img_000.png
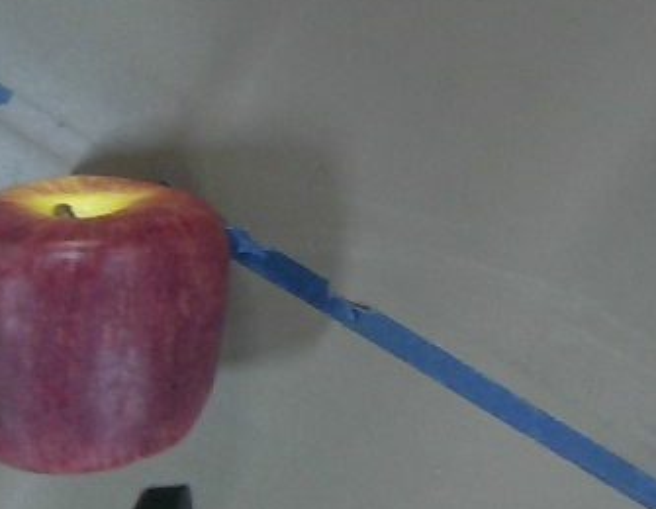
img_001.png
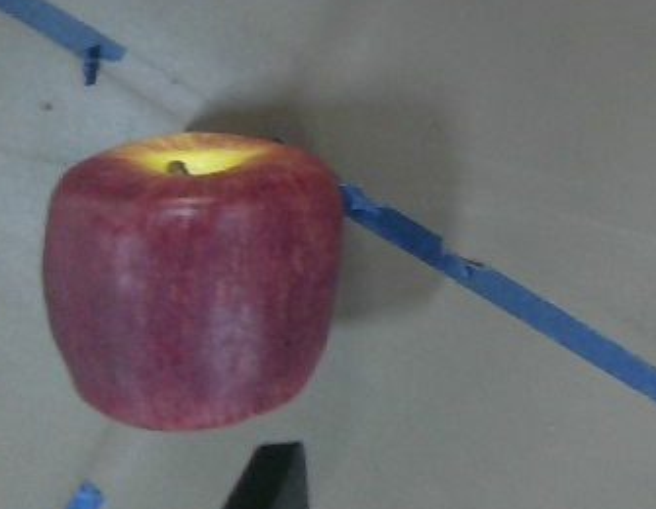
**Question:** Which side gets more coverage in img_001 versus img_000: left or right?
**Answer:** left

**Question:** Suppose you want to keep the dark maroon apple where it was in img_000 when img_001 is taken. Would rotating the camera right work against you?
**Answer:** no

